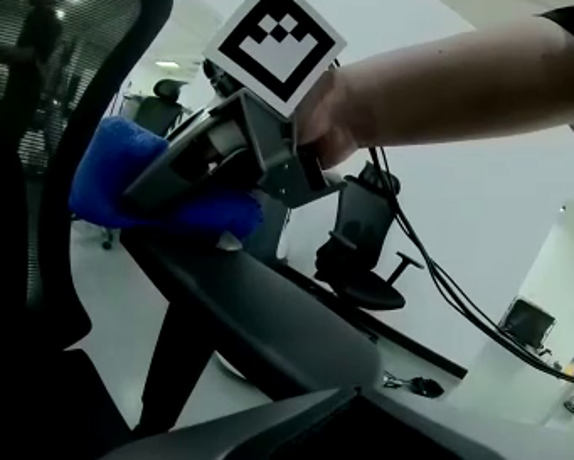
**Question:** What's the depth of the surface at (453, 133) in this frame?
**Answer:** 0.17 metres.

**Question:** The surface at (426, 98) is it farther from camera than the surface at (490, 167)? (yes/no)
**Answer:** No.

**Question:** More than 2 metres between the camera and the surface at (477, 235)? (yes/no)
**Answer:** No.

